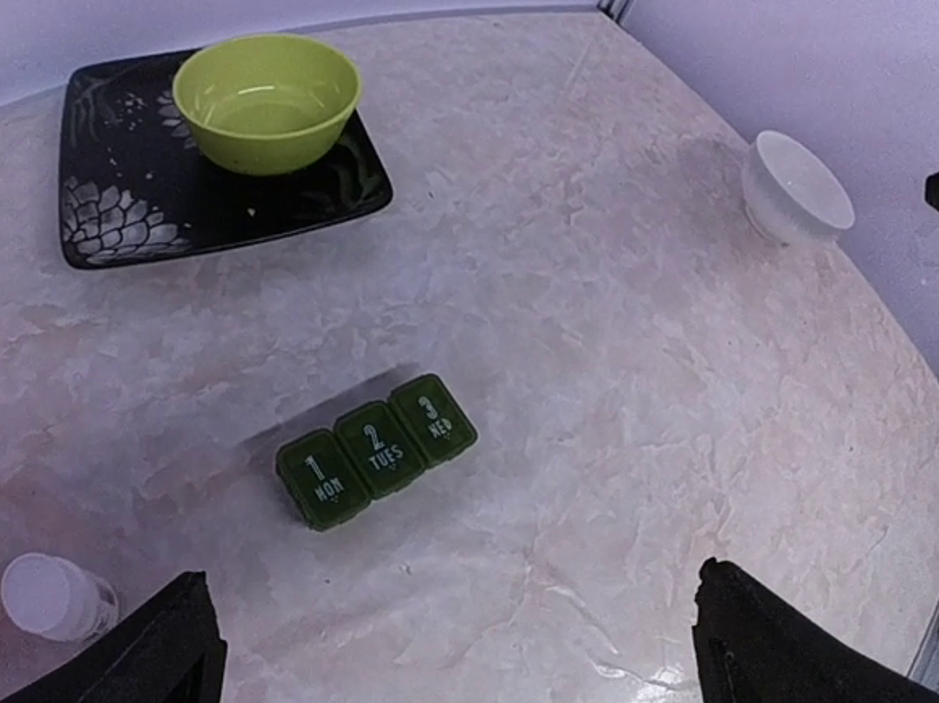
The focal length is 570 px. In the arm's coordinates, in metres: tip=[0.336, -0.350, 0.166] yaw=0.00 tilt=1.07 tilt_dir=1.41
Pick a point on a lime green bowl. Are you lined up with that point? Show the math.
Lime green bowl: pixel (265, 104)
Spot straight below the gripper: (359, 638)
Gap right in the image ~ -0.088 m
Gap up in the image ~ 0.304 m
Image right, in the arm's axes = (cos(yaw), sin(yaw)) = (cos(0.00), sin(0.00)) = (1.000, 0.000)
Image up, in the arm's axes = (-sin(yaw), cos(yaw)) = (0.000, 1.000)
Move = gap right * image right + gap up * image up = -0.088 * (1.000, 0.000) + 0.304 * (0.000, 1.000) = (-0.088, 0.304) m
Target = tip + move = (0.336, -0.350) + (-0.088, 0.304) = (0.248, -0.046) m
Length of the move = sqrt((-0.088)**2 + 0.304**2) = 0.316 m
Lined up (within 0.02 m)? 0.316 >= 0.02, so no
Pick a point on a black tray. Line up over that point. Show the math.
Black tray: pixel (144, 201)
Spot straight below the gripper: (359, 638)
Gap right in the image ~ -0.145 m
Gap up in the image ~ 0.219 m
Image right, in the arm's axes = (cos(yaw), sin(yaw)) = (cos(0.00), sin(0.00)) = (1.000, 0.000)
Image up, in the arm's axes = (-sin(yaw), cos(yaw)) = (0.000, 1.000)
Move = gap right * image right + gap up * image up = -0.145 * (1.000, 0.000) + 0.219 * (0.000, 1.000) = (-0.145, 0.219) m
Target = tip + move = (0.336, -0.350) + (-0.145, 0.219) = (0.191, -0.131) m
Length of the move = sqrt((-0.145)**2 + 0.219**2) = 0.263 m
Lined up already (within 0.02 m)? 0.263 >= 0.02, so no
